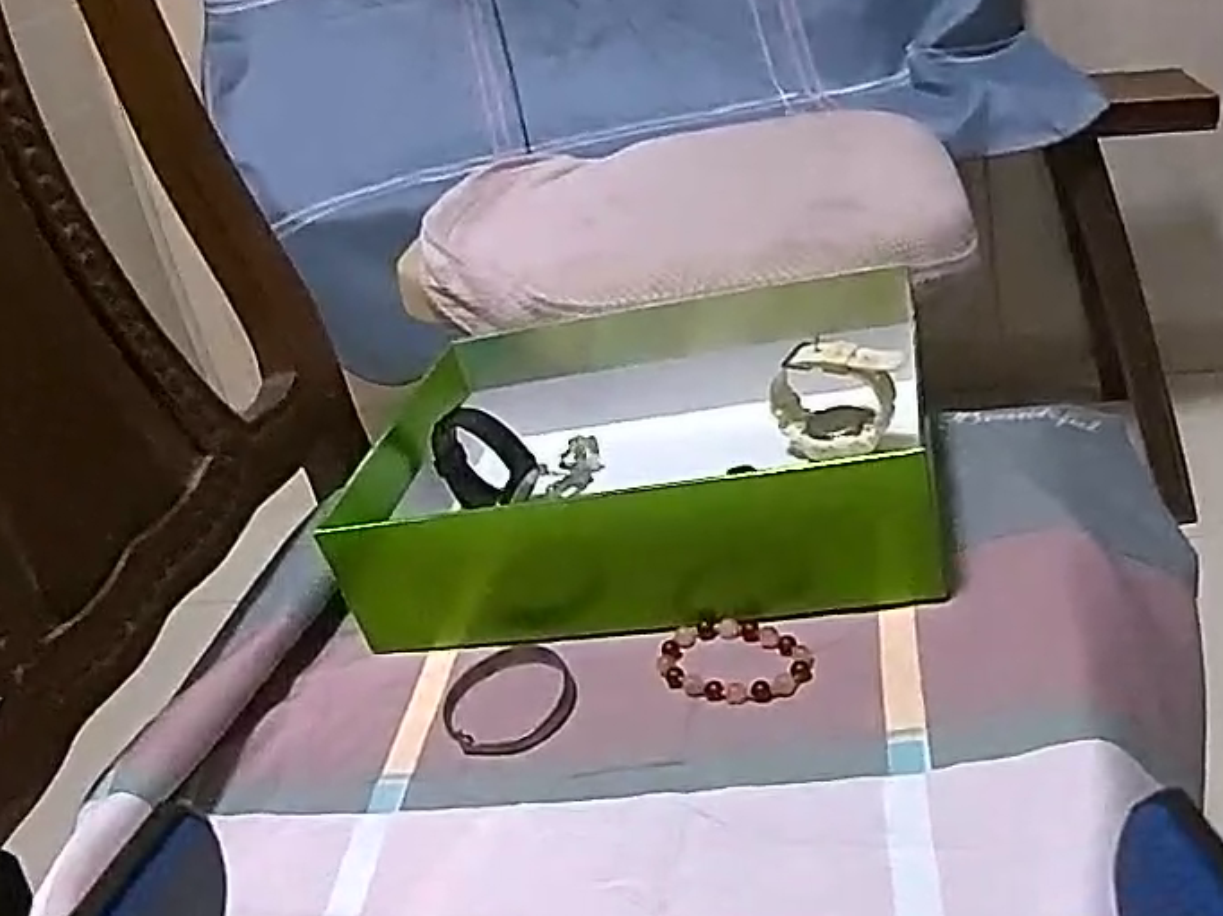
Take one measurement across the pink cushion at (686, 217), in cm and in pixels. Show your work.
Real size ≈ 39.5 cm
Endpoints: (406, 253), (959, 182)
Apparent size = sqrt((959 - 406)^2 + (253 - 182)^2) = 558 px
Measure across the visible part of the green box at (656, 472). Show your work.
Real size ≈ 30.2 cm
Endpoints: (321, 523), (920, 433)
Apparent size = sqrt((920 - 321)^2 + (523 - 433)^2) = 606 px
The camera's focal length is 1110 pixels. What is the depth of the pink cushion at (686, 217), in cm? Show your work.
Depth = focal length * real size / apparent size = 1110 * 39.5 / 558 = 78.6 cm
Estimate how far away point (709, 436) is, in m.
0.62
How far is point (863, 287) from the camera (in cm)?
59.6
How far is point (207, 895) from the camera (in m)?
0.10
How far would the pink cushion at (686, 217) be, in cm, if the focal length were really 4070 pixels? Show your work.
Depth = focal length * real size / apparent size = 4070 * 39.5 / 558 = 288.1 cm
